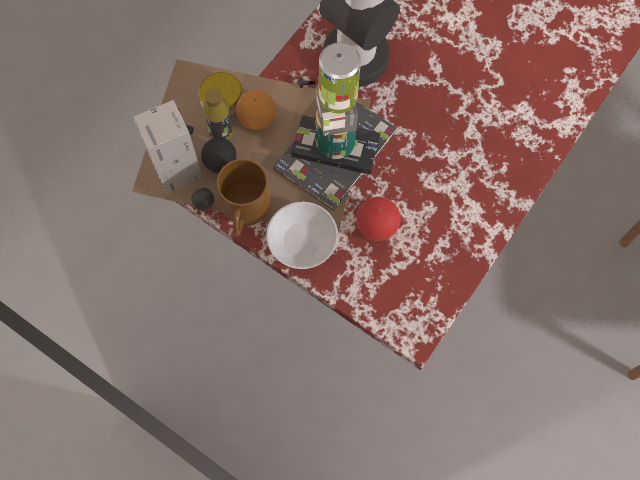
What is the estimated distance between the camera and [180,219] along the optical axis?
2507 mm

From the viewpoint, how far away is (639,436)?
7.571 feet

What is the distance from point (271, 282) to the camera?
244.5cm

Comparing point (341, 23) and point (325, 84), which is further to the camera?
point (341, 23)

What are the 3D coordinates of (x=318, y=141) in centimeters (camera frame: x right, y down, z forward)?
(-0.3, -18.0, 160.0)

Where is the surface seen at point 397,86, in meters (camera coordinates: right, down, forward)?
(0.153, -0.304, 1.728)

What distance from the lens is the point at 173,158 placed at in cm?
153.5

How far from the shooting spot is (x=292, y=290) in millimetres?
2438

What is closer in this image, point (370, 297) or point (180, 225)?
point (370, 297)

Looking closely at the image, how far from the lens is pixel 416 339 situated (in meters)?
1.556

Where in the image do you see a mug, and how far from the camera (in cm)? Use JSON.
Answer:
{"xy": [243, 189], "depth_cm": 164.7}

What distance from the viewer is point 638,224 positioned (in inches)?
92.18

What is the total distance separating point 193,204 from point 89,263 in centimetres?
95.5

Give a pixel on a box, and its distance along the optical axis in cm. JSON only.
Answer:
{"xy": [169, 146], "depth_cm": 149.0}

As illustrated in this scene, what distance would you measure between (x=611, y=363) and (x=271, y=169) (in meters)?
1.226

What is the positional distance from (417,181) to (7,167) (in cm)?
142.5

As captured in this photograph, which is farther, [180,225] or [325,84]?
[180,225]

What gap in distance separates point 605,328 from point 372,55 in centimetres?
115.7

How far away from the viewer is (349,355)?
2.377 m
